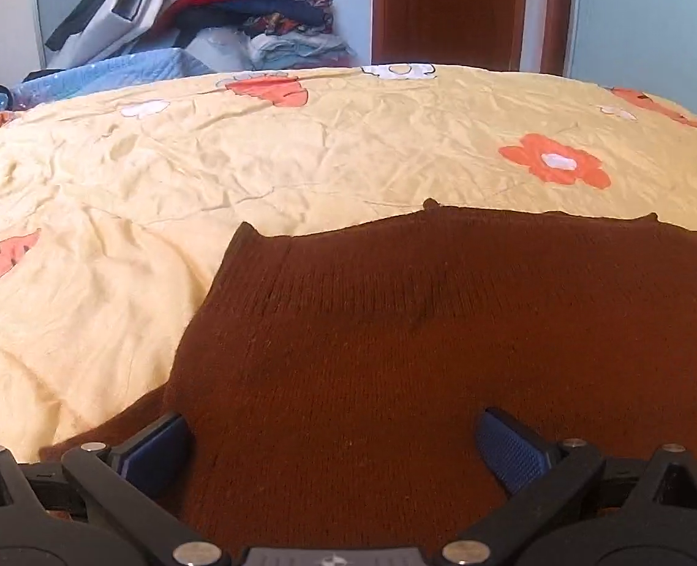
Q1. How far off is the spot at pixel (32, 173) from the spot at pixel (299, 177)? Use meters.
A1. 0.254 meters

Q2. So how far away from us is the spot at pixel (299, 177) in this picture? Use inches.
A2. 12.1 inches

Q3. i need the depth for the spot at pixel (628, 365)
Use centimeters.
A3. 15.5 centimeters

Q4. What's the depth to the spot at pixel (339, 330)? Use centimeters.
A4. 17.0 centimeters

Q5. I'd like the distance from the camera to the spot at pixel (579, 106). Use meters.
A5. 0.507 meters

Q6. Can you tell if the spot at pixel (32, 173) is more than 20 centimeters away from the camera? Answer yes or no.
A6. yes

